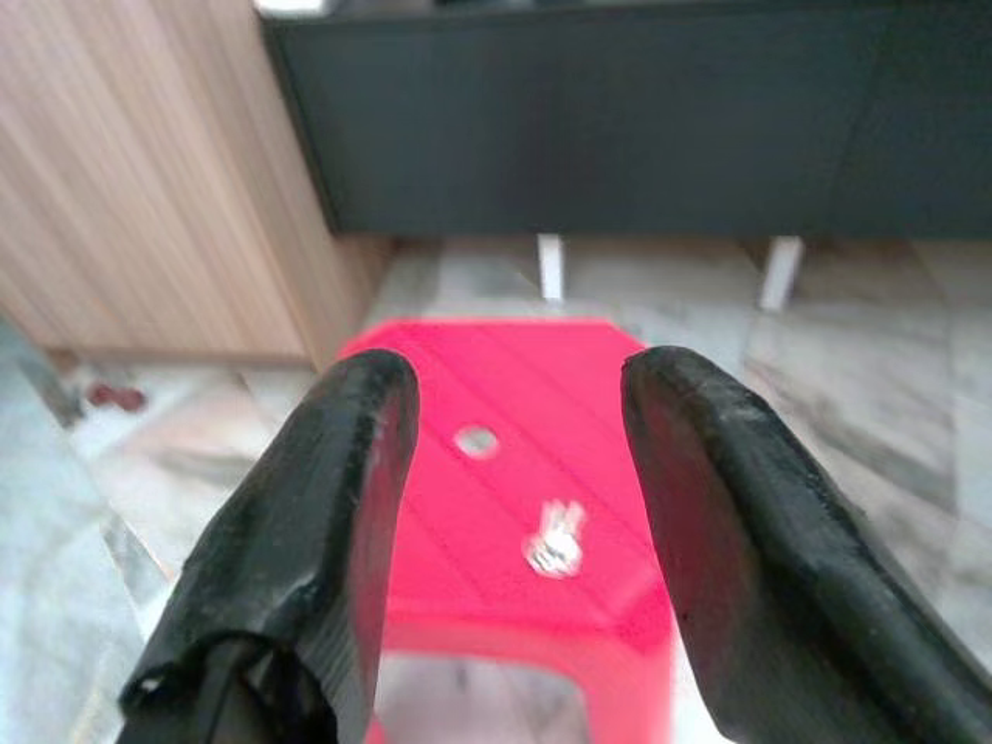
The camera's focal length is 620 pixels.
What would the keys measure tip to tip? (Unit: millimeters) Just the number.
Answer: 50
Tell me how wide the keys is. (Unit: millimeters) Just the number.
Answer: 29
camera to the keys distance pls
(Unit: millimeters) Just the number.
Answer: 388
